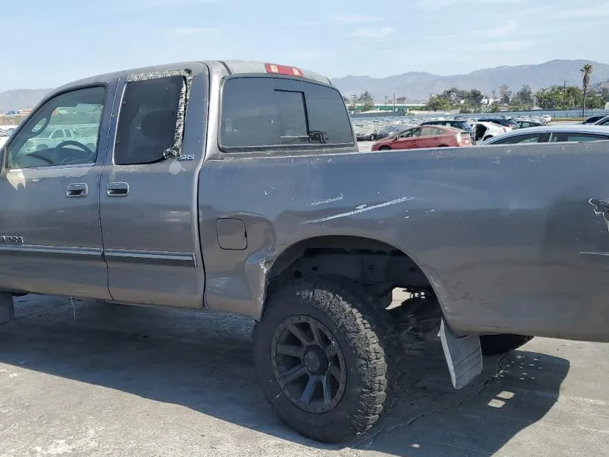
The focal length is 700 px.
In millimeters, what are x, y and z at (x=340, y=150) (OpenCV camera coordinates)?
(260, -561, 5105)

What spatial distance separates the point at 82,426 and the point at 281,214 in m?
1.74

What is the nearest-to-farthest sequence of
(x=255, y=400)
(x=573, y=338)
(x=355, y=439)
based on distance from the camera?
(x=573, y=338) → (x=355, y=439) → (x=255, y=400)

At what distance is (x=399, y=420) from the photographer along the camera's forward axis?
3984 millimetres

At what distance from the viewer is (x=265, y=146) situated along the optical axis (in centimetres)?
442

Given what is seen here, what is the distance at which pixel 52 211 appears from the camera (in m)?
4.61

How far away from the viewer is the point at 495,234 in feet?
10.2

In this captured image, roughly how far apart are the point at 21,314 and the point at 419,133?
25.9 m

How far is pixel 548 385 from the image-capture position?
445 cm

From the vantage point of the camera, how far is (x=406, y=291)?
4.17 metres

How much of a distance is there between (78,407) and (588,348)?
3622 millimetres

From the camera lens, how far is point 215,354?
5296 mm

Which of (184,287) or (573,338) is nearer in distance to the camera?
(573,338)

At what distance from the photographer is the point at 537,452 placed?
3.53 m

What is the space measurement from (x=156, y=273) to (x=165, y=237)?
27 centimetres

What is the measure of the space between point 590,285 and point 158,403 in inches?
105

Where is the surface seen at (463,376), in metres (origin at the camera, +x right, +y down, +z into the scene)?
(0.79, 0.74, 3.47)

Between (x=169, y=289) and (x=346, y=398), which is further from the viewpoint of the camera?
(x=169, y=289)

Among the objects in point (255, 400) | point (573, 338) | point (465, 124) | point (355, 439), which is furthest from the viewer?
point (465, 124)

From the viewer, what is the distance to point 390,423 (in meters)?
3.95

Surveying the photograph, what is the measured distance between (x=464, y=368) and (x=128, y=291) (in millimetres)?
2130

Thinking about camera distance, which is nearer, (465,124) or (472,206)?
(472,206)

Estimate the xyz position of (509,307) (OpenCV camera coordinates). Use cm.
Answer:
(93, 36, 316)
